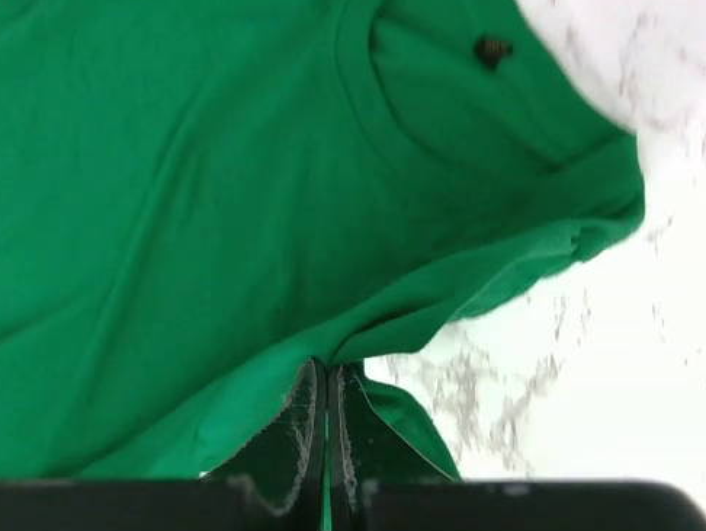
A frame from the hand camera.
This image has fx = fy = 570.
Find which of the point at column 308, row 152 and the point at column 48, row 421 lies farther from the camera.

the point at column 48, row 421

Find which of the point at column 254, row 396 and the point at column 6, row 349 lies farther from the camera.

the point at column 6, row 349

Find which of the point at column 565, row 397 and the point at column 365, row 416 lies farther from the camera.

the point at column 565, row 397

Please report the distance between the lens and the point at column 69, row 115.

35.3 cm

